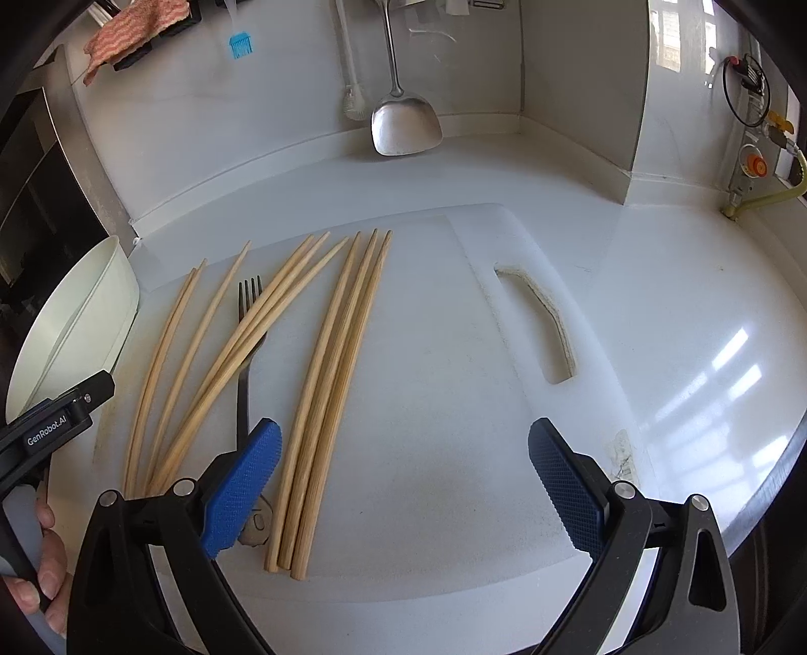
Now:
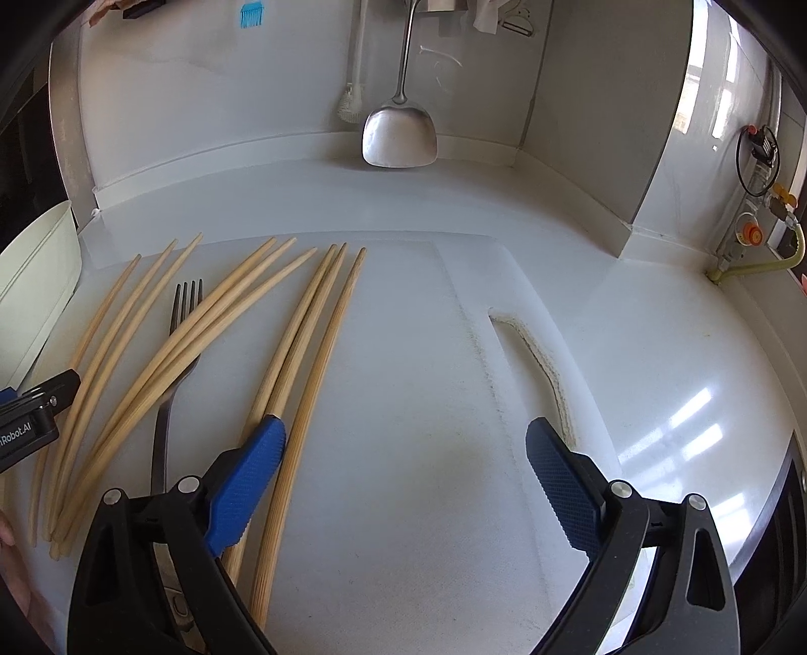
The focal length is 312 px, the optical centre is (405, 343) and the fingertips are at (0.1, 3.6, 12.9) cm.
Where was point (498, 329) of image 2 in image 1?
[504, 280]
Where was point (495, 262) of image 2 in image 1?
[499, 224]
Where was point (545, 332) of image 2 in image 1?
[545, 277]
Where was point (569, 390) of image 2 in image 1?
[571, 327]
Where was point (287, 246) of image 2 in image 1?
[323, 239]
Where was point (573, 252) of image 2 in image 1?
[577, 206]
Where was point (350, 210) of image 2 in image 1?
[373, 200]
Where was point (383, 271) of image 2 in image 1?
[407, 247]
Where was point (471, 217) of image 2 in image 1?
[480, 188]
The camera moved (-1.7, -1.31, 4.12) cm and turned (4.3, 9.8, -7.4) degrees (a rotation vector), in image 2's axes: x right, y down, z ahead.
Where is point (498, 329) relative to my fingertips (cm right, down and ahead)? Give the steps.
In image 1: (504, 280)
Lens distortion: too large to triangulate
Depth by eye ~ 17.1 cm
Right of the camera = (x - centre x) * depth / focal length = (498 - 405) * 17.1 / 312 = 5.1 cm
Down from the camera = (y - centre y) * depth / focal length = (329 - 343) * 17.1 / 312 = -0.8 cm
From the fingertips = (right, down, depth) - fingertips = (5.1, -0.8, 17.1) - (0.1, 3.6, 12.9) = (5.0, -4.4, 4.2) cm
Would the fingertips close on that exact spot? no
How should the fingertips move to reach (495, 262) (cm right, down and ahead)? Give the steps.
In image 1: (499, 224)
Lens distortion: too large to triangulate
Depth by eye ~ 21.4 cm
Right of the camera ~ 6.5 cm
Down from the camera ~ -5.9 cm
From the fingertips = (right, down, depth) - fingertips = (6.5, -5.9, 21.4) - (0.1, 3.6, 12.9) = (6.4, -9.5, 8.5) cm
Would the fingertips close on that exact spot? no
